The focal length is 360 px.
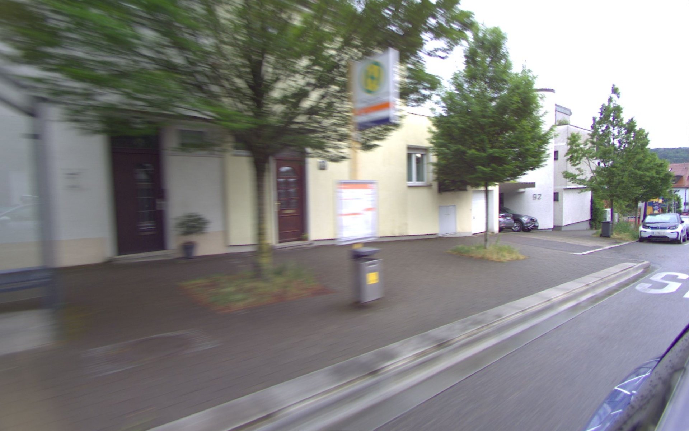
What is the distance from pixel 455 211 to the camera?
51.8ft

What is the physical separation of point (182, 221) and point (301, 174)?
3.76m

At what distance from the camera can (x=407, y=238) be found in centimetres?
1349

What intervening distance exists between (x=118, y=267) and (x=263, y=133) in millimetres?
4039

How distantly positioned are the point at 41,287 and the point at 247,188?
4684 millimetres

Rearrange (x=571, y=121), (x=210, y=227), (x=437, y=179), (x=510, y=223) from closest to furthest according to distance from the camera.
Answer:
(x=210, y=227) → (x=437, y=179) → (x=510, y=223) → (x=571, y=121)

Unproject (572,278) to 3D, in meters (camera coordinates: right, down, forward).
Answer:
(4.68, 1.30, 7.17)

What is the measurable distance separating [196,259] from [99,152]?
2.87 meters

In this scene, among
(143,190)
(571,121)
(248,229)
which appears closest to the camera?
(143,190)

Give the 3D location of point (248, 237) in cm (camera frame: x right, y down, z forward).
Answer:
(-240, 66, 935)

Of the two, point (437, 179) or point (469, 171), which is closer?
point (469, 171)

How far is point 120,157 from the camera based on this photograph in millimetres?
7532

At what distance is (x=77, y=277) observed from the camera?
6.28 m

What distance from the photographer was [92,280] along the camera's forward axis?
238 inches

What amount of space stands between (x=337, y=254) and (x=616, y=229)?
64.5 ft

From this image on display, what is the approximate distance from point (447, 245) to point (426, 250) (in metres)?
2.01

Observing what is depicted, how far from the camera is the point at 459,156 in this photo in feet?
33.9

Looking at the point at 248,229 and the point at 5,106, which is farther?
the point at 248,229

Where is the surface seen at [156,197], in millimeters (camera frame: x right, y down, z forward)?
(-4111, -308, 7997)

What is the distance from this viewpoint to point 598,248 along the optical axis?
1459 cm

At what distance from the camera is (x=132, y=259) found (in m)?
7.54

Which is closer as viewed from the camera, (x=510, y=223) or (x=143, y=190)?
(x=143, y=190)

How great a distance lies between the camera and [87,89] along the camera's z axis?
345 cm
